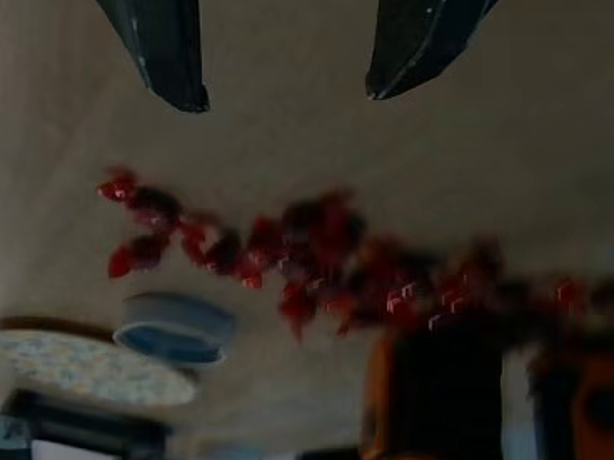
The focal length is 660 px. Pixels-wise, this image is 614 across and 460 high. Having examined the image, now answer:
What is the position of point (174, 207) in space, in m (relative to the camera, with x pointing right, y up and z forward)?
(-0.062, 0.011, 0.311)

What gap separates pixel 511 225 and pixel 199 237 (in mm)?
139

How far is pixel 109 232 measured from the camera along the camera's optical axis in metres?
0.345

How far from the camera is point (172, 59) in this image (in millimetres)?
83

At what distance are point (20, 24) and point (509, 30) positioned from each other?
0.154 metres

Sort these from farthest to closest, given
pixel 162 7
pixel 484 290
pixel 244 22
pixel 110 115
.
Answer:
pixel 484 290
pixel 110 115
pixel 244 22
pixel 162 7

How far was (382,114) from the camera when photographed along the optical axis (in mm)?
235

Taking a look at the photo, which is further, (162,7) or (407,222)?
(407,222)

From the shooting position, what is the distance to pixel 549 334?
37.3 cm

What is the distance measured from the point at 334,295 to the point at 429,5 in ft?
0.910

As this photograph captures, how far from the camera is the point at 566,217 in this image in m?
0.283

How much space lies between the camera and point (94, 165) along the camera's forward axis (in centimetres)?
28.8

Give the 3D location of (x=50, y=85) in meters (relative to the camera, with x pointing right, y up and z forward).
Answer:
(-0.096, 0.054, 0.242)

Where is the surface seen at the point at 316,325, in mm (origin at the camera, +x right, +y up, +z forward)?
(4, -58, 419)

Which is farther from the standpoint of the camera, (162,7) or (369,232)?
(369,232)

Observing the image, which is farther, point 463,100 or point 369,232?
point 369,232

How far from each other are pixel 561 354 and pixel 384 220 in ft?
0.492

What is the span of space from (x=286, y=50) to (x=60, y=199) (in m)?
0.162

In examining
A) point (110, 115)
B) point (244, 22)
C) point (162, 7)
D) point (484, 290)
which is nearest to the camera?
point (162, 7)

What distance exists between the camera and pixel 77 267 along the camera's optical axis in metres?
0.394

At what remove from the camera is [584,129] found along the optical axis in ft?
0.760

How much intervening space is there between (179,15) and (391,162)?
0.627 feet

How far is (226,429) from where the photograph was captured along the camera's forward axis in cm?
73.9
